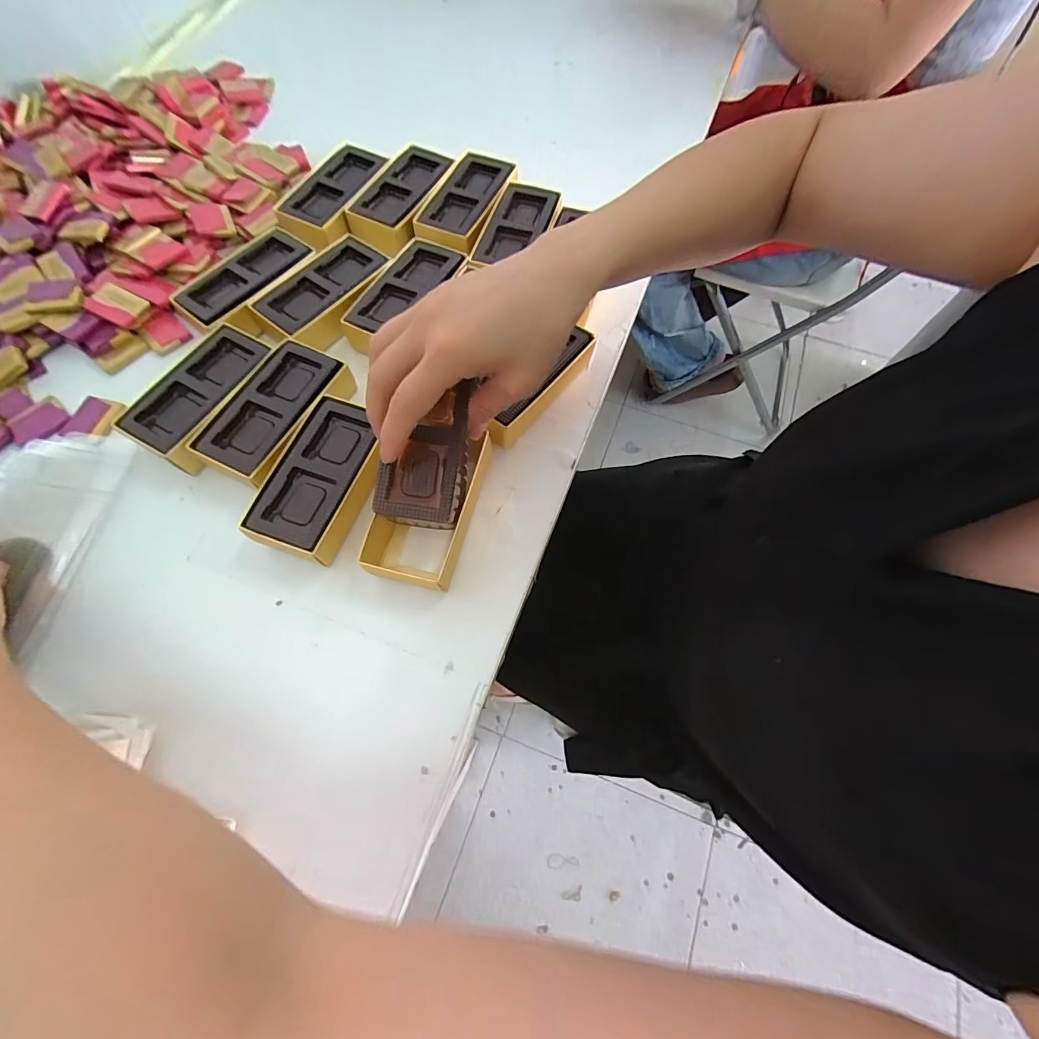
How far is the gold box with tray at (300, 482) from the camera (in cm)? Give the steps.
Endpoints: (360, 408), (283, 549)
Actual size ≈ 11.5 cm
Apparent size = √((360 − 283)² + (549 − 408)²) = 161 px
Focal length ≈ 440 px
Distance = focal length × actual size ÷ apparent size = 440 × 11.5 ÷ 161 = 31.4 cm
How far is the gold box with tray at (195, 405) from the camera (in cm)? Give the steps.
Endpoints: (230, 326), (155, 452)
Actual size ≈ 11.5 cm
Apparent size = √((230 − 155)² + (452 − 326)²) = 147 px
Distance = focal length × actual size ÷ apparent size = 440 × 11.5 ÷ 147 = 34.4 cm
